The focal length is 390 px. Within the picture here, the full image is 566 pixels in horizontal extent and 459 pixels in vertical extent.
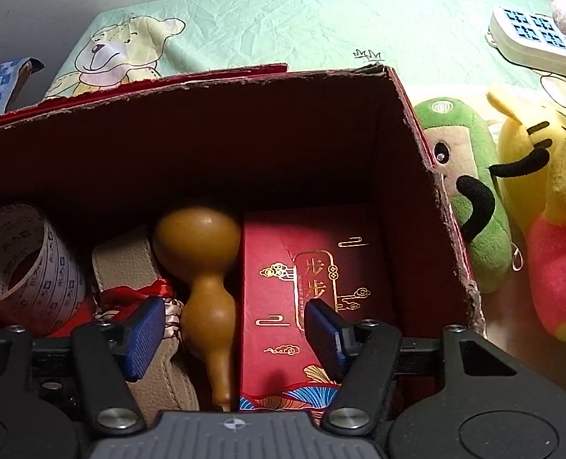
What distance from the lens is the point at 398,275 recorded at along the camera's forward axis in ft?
0.646

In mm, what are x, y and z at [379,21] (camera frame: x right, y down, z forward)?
(123, -249, 422)

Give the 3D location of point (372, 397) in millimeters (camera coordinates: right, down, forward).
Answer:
(17, 30, 66)

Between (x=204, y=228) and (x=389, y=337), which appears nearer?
(x=389, y=337)

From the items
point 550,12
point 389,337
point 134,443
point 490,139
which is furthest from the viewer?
point 550,12

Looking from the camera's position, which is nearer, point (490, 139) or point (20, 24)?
point (490, 139)

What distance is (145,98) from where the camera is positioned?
175mm

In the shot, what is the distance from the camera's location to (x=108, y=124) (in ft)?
0.609

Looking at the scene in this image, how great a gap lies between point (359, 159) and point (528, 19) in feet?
1.256

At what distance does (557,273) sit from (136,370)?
21.4 cm

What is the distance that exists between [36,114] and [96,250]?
0.101 metres

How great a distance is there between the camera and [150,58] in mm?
405

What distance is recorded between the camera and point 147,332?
0.347 ft

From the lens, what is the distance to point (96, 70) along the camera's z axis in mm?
402

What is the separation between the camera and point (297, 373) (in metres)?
0.184

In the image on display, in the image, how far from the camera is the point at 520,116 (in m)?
0.216

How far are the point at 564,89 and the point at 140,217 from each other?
0.465 meters

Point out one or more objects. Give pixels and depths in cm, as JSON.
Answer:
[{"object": "white power strip", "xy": [537, 42], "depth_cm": 34.9}, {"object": "green plush", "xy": [465, 182], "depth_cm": 19.7}, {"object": "pale green bedsheet", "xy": [288, 24], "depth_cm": 42.5}, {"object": "yellow plush", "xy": [563, 245], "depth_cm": 18.3}, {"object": "cartoon bear", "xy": [124, 47], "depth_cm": 42.3}]
